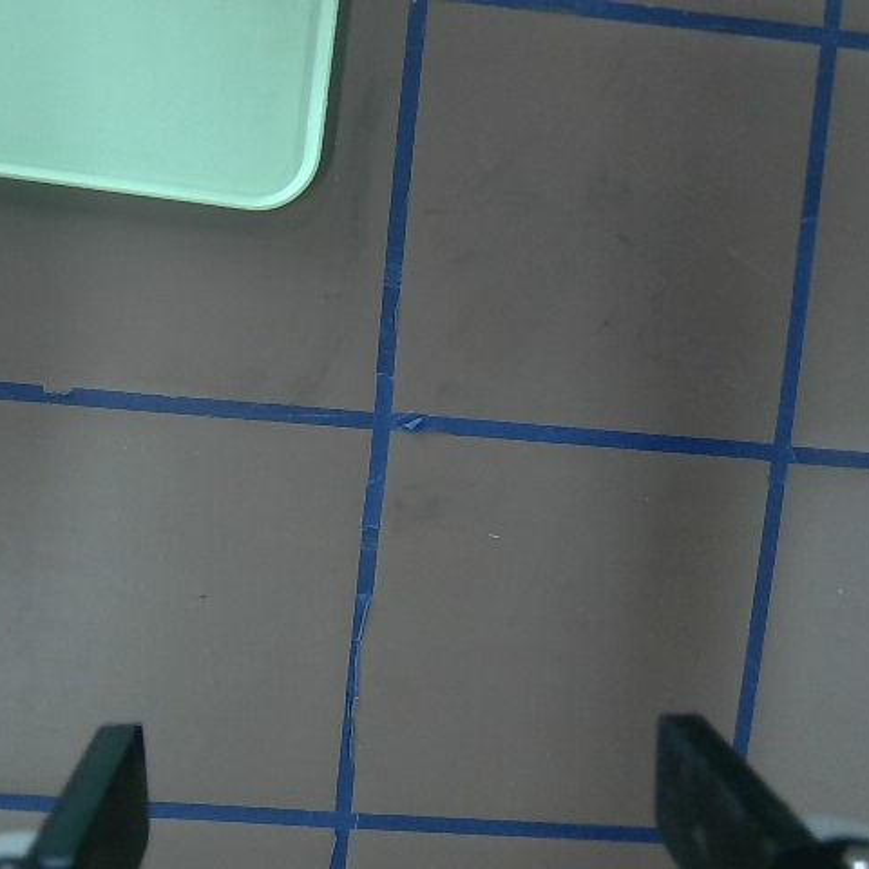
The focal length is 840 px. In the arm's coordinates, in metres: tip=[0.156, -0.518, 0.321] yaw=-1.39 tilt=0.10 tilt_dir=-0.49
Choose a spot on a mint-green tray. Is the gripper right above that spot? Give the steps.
Mint-green tray: pixel (190, 100)
Spot straight below the gripper: (324, 526)
Offset right in the picture ≈ -0.067 m
Offset up in the picture ≈ 0.234 m
Picture right, in the arm's axes = (cos(yaw), sin(yaw)) = (cos(-1.39), sin(-1.39)) = (0.180, -0.984)
Picture up, in the arm's axes = (-sin(yaw), cos(yaw)) = (0.984, 0.180)
Move = offset right * picture right + offset up * picture up = -0.067 * (0.180, -0.984) + 0.234 * (0.984, 0.180) = (0.218, 0.108) m
Target = tip + move = (0.156, -0.518) + (0.218, 0.108) = (0.374, -0.410) m
Distance to move = sqrt(0.218^2 + 0.108^2) = 0.243 m
Lined up (within 0.02 m)? 0.243 >= 0.02, so no
